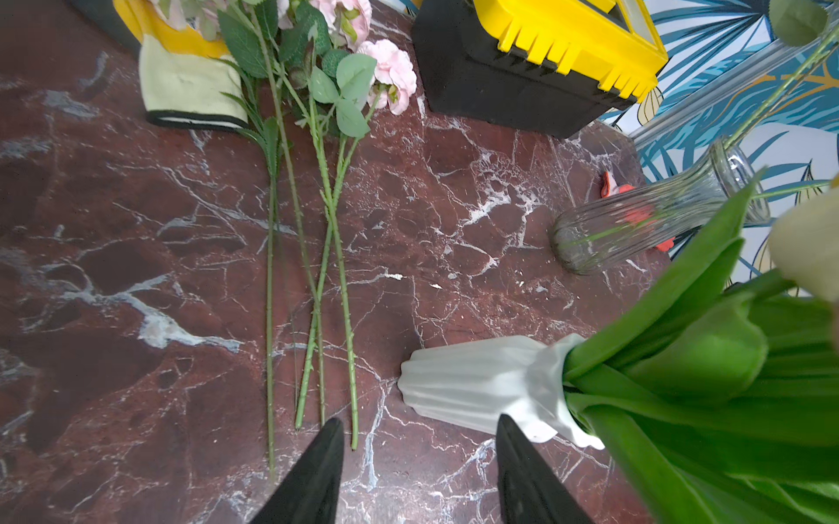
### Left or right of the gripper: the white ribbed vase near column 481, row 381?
Right

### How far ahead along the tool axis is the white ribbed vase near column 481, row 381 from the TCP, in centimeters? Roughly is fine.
7 cm

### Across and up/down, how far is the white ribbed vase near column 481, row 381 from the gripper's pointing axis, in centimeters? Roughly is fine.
4 cm to the right and 6 cm down

